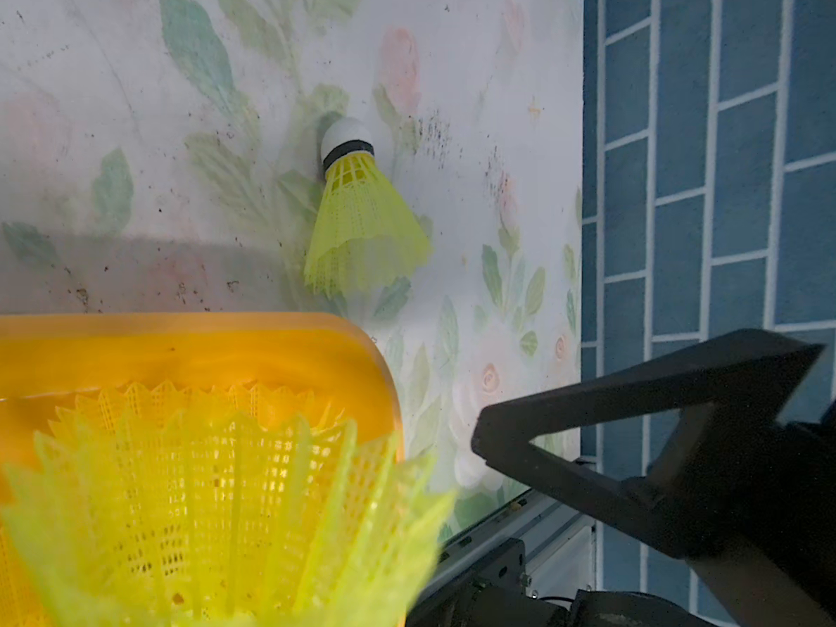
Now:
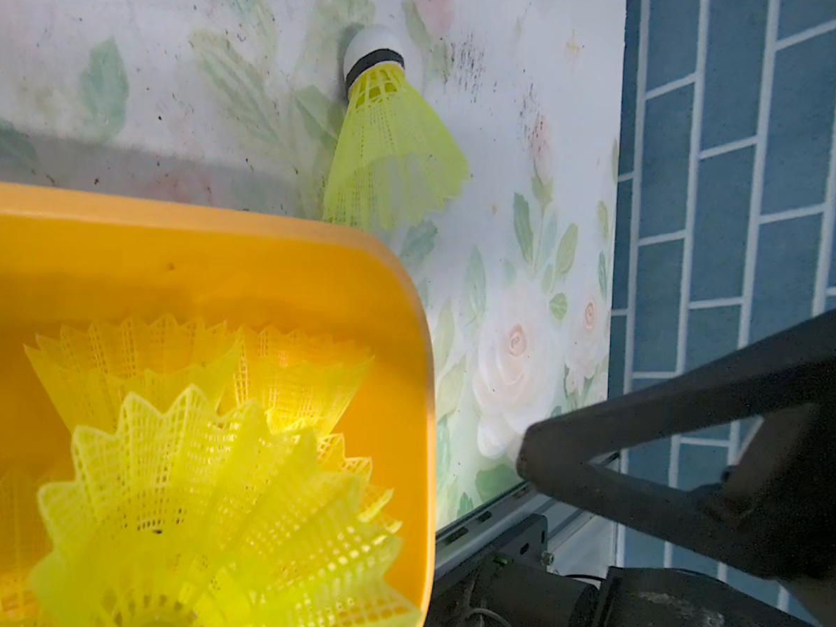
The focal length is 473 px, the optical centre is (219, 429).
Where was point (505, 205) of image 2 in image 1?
[474, 256]
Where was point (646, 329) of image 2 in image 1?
[614, 360]
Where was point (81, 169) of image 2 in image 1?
[93, 259]
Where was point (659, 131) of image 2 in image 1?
[618, 180]
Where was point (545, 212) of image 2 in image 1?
[512, 259]
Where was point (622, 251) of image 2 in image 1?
[589, 288]
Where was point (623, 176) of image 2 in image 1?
[587, 220]
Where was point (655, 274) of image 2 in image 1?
[620, 309]
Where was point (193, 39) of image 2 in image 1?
[188, 141]
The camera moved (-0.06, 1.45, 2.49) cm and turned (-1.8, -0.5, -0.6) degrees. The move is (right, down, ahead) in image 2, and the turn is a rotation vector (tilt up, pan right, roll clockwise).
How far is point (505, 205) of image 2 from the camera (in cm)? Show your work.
Same point in image 1: (474, 256)
Lens distortion: small, but non-square pixels can throw off triangulation
Depth ≈ 33.8 cm
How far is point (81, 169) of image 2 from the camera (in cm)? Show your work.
Same point in image 1: (93, 259)
Lens distortion: small, but non-square pixels can throw off triangulation
Depth ≈ 16.5 cm
